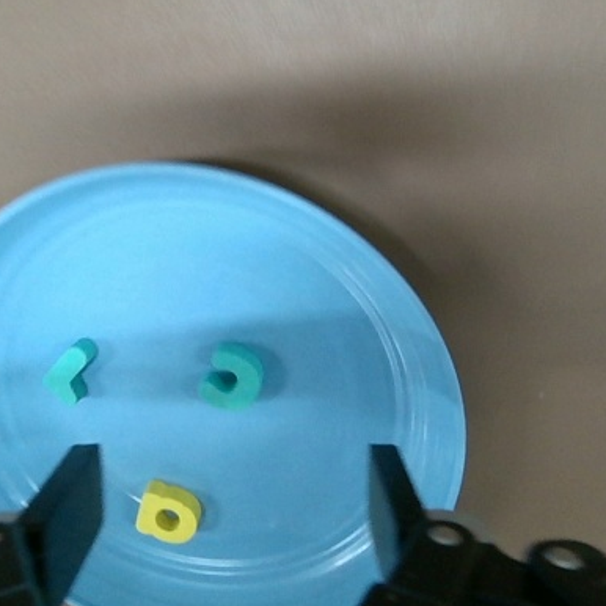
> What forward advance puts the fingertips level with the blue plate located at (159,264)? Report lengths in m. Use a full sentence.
Measured along the approach axis, the fingertips are short of the blue plate located at (159,264) by 0.054 m.
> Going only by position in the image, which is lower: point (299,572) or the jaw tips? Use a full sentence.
In the image, point (299,572) appears lower than the jaw tips.
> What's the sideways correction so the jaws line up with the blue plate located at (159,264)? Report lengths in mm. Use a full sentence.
The off-center distance of the blue plate located at (159,264) from the gripper centerline is 30 mm left.
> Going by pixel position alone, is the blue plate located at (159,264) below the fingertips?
No.
